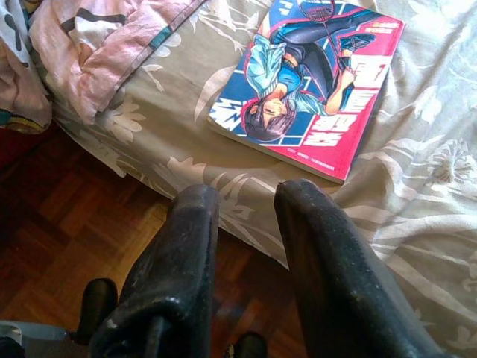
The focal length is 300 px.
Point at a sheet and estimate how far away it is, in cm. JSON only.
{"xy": [408, 194], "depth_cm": 28.9}
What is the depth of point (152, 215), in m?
0.741
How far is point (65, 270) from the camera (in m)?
0.708
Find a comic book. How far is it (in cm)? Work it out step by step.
Position in the image: (297, 100)
Endpoints: (244, 53), (373, 103)
Span in pixels = √((373 - 244)² + (103 - 53)²) = 138 px
True span ≈ 14.5 cm
Depth = focal length · true span / span in pixels = 300 · 14.5 / 138 = 31.5 cm
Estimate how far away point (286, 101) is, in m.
0.306
